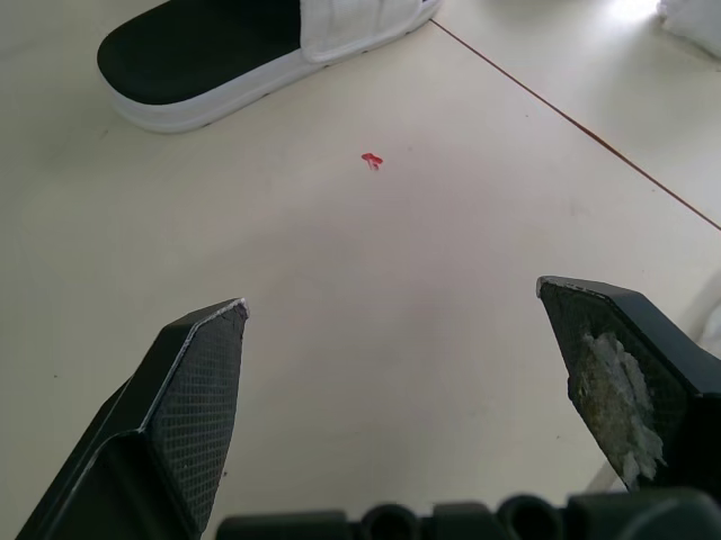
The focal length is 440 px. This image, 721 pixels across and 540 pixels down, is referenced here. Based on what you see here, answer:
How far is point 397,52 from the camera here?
31.0 centimetres

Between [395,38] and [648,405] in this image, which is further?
[395,38]

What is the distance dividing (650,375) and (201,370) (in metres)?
0.071

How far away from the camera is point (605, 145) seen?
29.4 centimetres

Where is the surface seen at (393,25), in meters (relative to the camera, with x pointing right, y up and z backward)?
(0.022, 0.172, -0.304)

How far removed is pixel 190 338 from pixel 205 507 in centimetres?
2.8

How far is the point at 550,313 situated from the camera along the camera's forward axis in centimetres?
9.9

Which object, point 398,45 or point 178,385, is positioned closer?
point 178,385

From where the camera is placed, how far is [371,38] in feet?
0.974

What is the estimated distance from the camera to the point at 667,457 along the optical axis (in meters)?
0.061

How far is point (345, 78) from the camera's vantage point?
11.50 inches

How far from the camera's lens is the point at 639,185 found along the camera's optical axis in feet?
0.918

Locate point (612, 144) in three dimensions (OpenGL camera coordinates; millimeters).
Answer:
(168, 86, -293)

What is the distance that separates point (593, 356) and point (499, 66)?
0.961ft

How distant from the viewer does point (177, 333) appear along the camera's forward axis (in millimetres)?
75

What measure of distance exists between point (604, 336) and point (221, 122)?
0.822 feet

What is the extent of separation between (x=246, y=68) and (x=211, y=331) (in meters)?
0.231

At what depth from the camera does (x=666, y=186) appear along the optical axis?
28.2 centimetres

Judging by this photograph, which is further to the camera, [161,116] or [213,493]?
[161,116]

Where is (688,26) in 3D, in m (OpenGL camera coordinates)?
(0.257, 0.194, -0.344)
